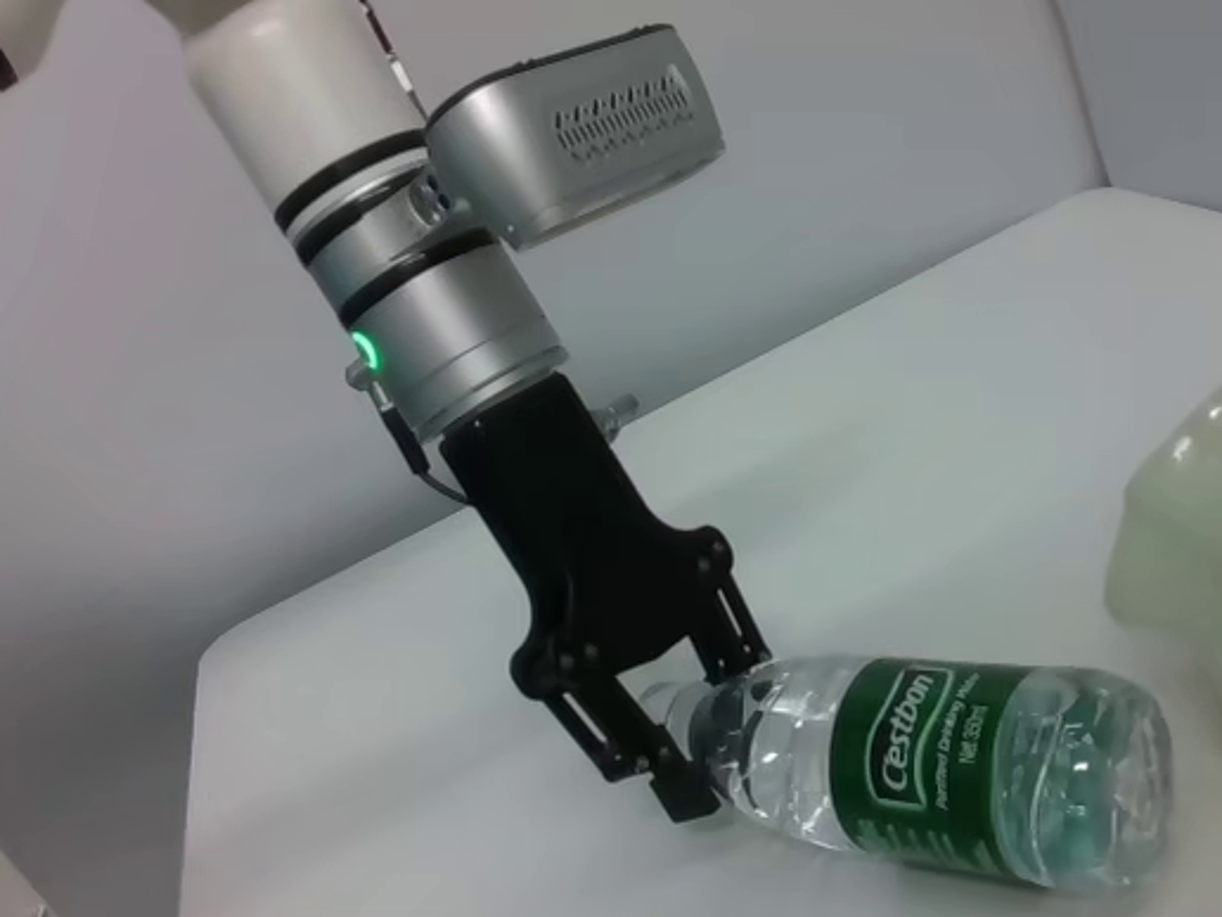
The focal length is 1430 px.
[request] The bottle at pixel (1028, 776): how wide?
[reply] Best guess: 5.7 cm.
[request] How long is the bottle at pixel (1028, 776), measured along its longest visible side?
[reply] Maybe 15.1 cm.
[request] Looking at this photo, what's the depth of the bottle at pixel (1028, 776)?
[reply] Its depth is about 37.9 cm.
